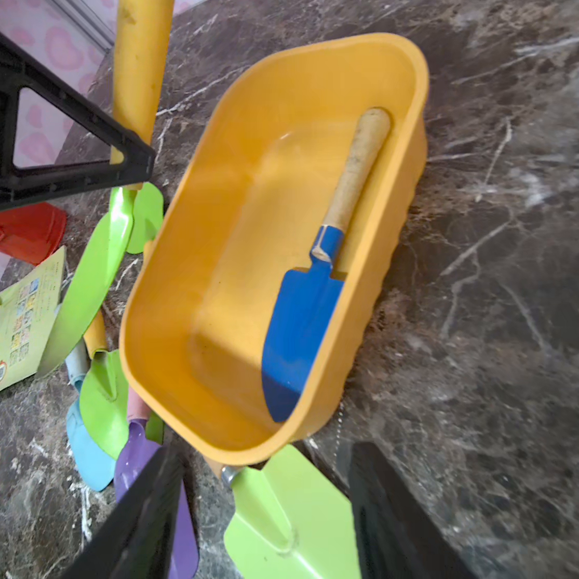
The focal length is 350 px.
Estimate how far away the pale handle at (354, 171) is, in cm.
23.4
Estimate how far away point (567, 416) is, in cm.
15.8
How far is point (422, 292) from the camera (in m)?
0.210
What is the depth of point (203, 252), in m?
0.292
